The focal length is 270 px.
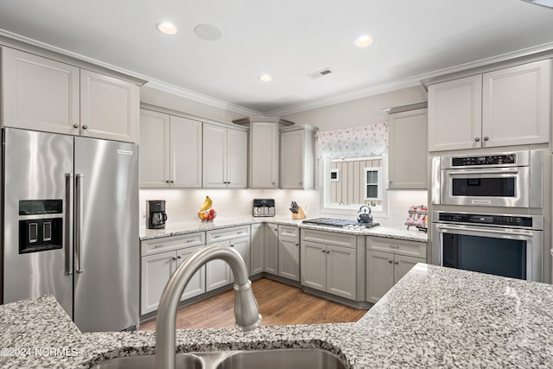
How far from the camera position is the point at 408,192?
3320mm

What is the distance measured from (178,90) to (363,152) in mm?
2605

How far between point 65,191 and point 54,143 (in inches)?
14.7

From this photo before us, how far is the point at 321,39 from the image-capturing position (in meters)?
2.39

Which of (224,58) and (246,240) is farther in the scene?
(246,240)

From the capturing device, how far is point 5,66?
6.35 feet

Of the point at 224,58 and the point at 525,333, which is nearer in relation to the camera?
the point at 525,333

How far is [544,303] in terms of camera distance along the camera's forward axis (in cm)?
109

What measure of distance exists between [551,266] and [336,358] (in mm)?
2357

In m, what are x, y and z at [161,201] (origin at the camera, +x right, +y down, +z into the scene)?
(-1.35, 0.20, 3.19)

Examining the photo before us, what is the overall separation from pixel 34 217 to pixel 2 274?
1.37ft

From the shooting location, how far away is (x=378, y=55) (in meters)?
2.69

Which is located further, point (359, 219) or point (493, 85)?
point (359, 219)

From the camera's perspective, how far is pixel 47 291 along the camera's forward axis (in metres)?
2.07

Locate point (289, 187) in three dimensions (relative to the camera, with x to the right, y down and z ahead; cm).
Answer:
(19, 4, 414)

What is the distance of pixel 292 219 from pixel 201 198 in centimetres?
136

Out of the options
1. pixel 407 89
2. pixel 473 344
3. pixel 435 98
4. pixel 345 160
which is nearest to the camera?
pixel 473 344

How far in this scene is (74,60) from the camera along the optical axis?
2238mm

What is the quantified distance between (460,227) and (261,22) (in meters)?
2.45

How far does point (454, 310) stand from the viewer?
1029mm

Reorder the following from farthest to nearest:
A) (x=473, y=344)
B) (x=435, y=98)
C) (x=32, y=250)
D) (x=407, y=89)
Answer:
(x=407, y=89) > (x=435, y=98) > (x=32, y=250) > (x=473, y=344)

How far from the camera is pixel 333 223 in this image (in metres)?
3.48

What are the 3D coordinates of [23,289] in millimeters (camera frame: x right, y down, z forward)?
(-1833, 758, 1977)
